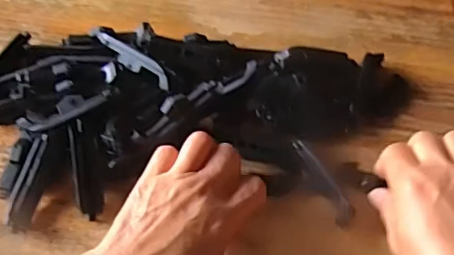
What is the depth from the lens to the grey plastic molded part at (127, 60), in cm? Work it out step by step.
Edges: (94, 35), (169, 82)
True size across the line of sight ≈ 6.8 cm
Size in pixels = √((169 − 94)² + (82 − 35)²) = 89 px
Focal length ≈ 520 px
Depth = focal length × true size ÷ size in pixels = 520 × 6.8 ÷ 89 = 39.7 cm
